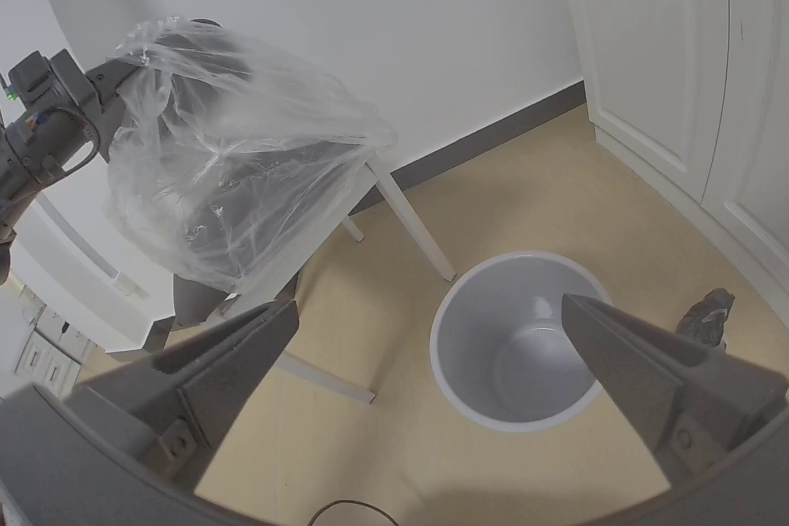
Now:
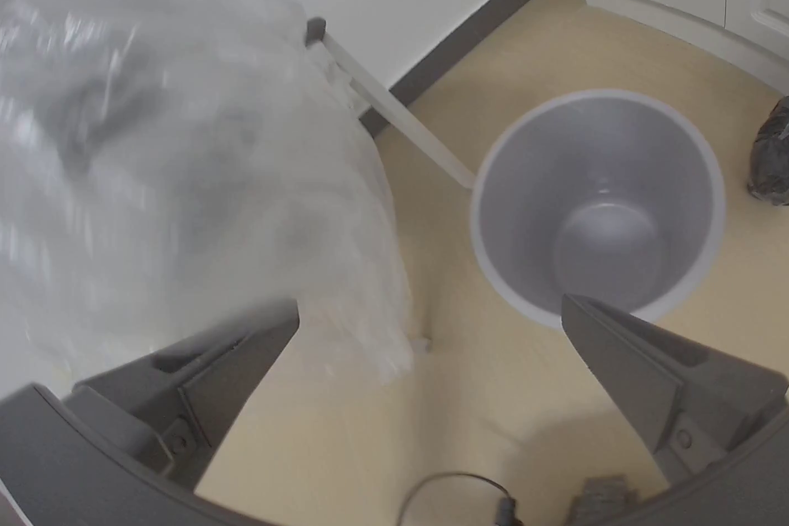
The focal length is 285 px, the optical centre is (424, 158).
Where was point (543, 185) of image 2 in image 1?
[499, 306]
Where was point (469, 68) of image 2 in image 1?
[478, 167]
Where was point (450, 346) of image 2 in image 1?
[390, 406]
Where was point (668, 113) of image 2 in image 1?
[597, 293]
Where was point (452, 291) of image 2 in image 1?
[405, 361]
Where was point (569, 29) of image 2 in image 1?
[573, 161]
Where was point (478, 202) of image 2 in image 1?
[442, 312]
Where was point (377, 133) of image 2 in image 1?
[382, 198]
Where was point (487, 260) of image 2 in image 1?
[435, 356]
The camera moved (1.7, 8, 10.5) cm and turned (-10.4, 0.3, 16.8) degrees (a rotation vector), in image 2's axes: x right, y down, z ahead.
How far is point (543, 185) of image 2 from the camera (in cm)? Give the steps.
Same point in image 1: (499, 306)
Lens distortion: too large to triangulate
Depth ≈ 35.6 cm
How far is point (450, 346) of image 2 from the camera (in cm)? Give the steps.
Same point in image 1: (390, 406)
Lens distortion: too large to triangulate
Depth ≈ 45.4 cm
